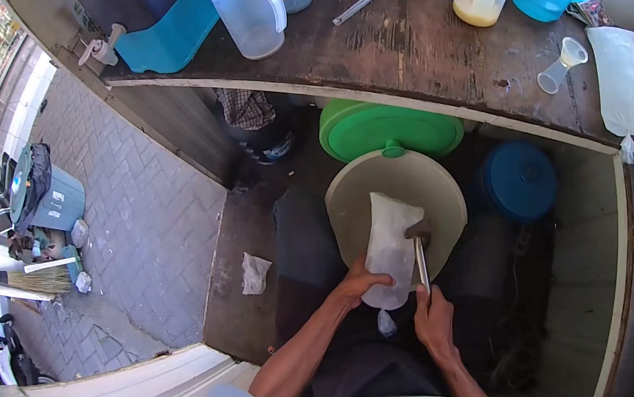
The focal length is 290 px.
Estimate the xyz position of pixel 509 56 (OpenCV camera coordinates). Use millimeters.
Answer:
(282, -213, 325)

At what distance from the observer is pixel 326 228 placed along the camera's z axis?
23.80 inches

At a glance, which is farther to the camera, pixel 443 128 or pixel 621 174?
pixel 443 128

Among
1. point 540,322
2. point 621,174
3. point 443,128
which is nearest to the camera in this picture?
point 621,174

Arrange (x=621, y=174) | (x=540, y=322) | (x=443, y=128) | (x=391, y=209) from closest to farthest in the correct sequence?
(x=621, y=174), (x=391, y=209), (x=443, y=128), (x=540, y=322)

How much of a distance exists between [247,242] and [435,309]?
91.5 centimetres

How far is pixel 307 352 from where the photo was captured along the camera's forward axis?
1.373 feet

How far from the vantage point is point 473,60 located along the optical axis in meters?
0.33

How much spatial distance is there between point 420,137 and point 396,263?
0.30 meters

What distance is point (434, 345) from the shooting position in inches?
16.01

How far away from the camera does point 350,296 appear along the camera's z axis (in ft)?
1.65

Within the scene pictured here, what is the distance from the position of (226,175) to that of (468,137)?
107.9cm

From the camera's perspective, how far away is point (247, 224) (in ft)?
4.03

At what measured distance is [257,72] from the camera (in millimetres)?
385

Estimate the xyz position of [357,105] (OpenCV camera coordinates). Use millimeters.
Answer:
(77, -181, 546)

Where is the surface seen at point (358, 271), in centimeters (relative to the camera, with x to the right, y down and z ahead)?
(7.5, 13.8, 53.1)

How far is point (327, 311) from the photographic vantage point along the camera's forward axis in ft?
1.58

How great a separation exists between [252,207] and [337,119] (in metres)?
0.75

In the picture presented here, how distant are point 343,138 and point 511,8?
46.6cm

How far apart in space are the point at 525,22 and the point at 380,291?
56.3 centimetres

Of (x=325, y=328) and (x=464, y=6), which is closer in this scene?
(x=464, y=6)

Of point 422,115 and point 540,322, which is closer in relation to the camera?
point 422,115

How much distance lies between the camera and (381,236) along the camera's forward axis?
20.84 inches
